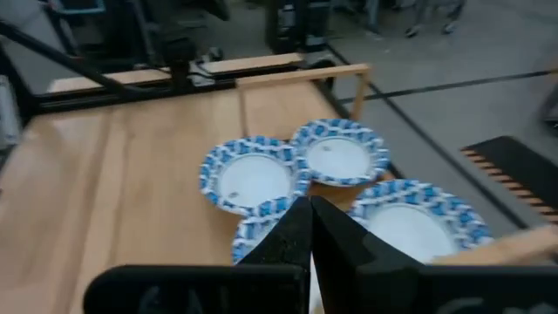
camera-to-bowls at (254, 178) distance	51.3 centimetres.
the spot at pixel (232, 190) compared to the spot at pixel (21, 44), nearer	The spot at pixel (232, 190).
